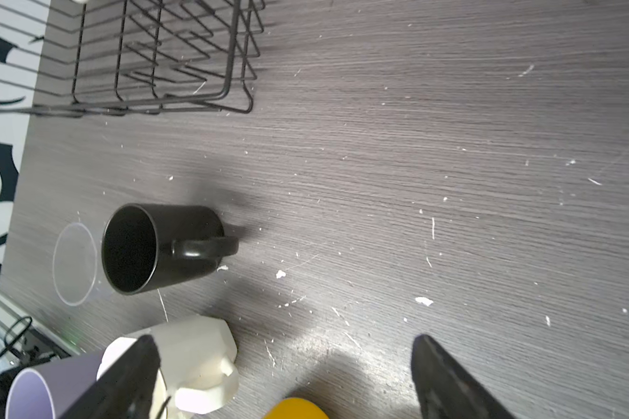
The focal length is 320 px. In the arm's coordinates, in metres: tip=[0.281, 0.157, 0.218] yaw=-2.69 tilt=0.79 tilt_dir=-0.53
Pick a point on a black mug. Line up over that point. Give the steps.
Black mug: pixel (166, 245)
Where the gripper would land: (413, 271)
Error right in the image ~ -0.196 m
Error up in the image ~ 0.017 m
Image right, in the arm's axes = (cos(yaw), sin(yaw)) = (cos(-2.69), sin(-2.69)) = (-0.900, -0.436)
Image up, in the arm's axes = (-sin(yaw), cos(yaw)) = (0.436, -0.900)
Move = error right * image right + error up * image up = -0.196 * (-0.900, -0.436) + 0.017 * (0.436, -0.900) = (0.184, 0.070) m
Target = tip + move = (0.281, 0.157) + (0.184, 0.070) = (0.465, 0.227) m
Distance to move = sqrt(0.184**2 + 0.070**2) = 0.197 m
Lined up to begin with (within 0.02 m)? 0.197 >= 0.02, so no
